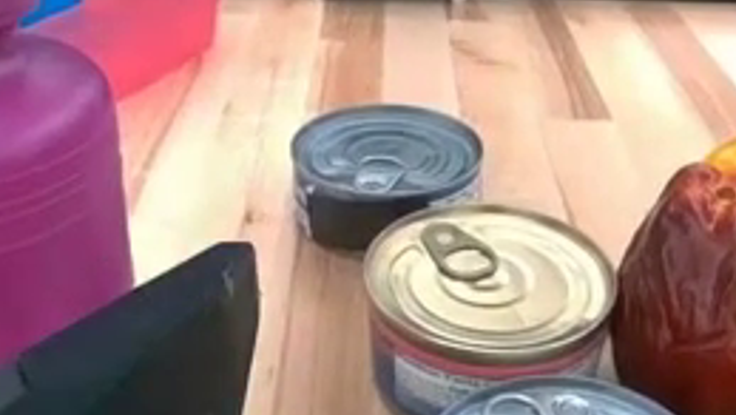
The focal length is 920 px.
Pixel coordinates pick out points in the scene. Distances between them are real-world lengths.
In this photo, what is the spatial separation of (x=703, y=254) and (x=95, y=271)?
17.5cm

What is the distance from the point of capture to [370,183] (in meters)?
0.388

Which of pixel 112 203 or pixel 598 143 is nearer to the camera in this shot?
pixel 112 203

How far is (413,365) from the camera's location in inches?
11.74

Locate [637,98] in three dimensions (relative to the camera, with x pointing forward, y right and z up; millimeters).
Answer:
(535, 162, 65)

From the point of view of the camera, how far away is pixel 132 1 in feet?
1.625

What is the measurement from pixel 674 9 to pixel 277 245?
0.413 m

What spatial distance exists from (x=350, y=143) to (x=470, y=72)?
177mm

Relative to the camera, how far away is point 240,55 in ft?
1.915

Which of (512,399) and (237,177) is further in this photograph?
(237,177)

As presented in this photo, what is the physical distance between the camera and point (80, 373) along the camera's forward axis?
0.075 meters

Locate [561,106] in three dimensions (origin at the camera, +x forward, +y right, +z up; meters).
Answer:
(0.523, 0.113, 0.059)

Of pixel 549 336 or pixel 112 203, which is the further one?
pixel 549 336

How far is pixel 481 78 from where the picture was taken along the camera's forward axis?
55.8 cm

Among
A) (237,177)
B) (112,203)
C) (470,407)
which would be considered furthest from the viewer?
(237,177)

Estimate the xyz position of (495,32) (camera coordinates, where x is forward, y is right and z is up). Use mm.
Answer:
(624, 89, 121)

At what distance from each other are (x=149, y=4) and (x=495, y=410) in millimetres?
329

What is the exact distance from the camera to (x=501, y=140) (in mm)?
489

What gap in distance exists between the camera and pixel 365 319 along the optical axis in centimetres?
36.4

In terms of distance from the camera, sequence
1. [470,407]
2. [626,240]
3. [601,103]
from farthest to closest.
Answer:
[601,103] > [626,240] > [470,407]

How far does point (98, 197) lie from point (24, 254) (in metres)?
0.022

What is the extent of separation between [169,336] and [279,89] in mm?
465

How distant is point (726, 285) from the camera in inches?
10.81
